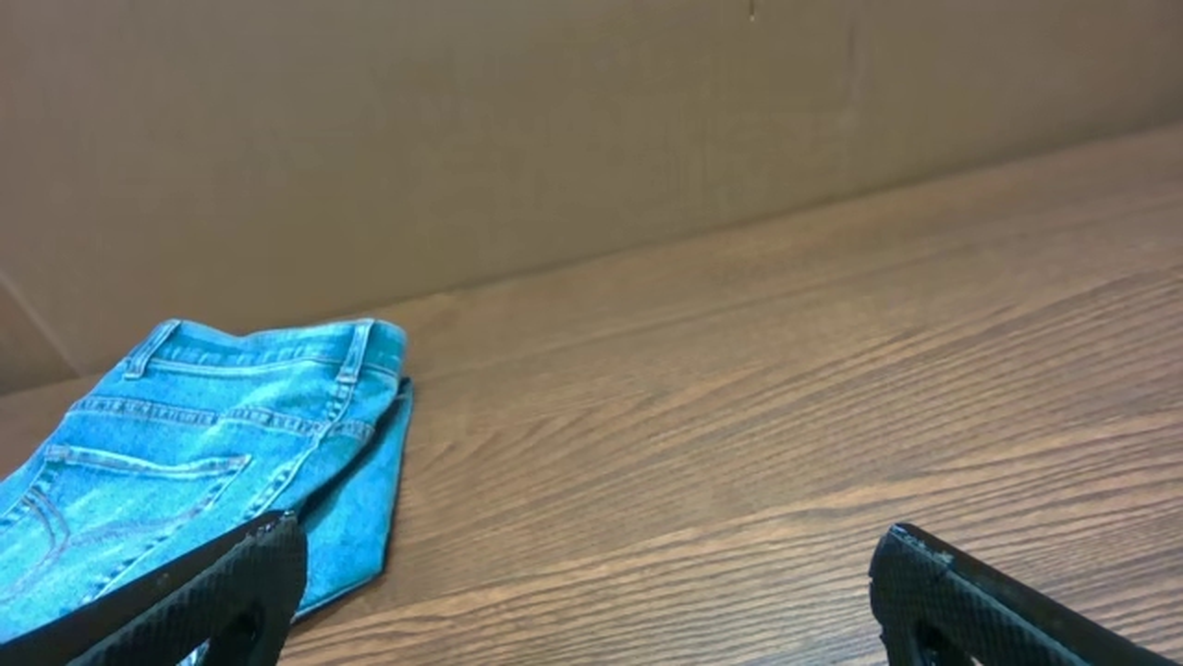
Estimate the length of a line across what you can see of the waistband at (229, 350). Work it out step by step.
Real span ≈ 19.4 cm
Endpoints: (131, 351), (403, 349)
Apparent span = √((403 − 131)² + (351 − 349)²) = 272 px
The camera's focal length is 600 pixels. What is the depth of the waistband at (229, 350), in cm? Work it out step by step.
Distance = focal length × real span ÷ apparent span = 600 × 19.4 ÷ 272 = 42.8 cm
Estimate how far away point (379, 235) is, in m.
0.58
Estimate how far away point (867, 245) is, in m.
0.54
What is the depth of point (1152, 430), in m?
0.31
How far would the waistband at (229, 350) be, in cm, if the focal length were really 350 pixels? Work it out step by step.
Distance = focal length × real span ÷ apparent span = 350 × 19.4 ÷ 272 = 25.0 cm
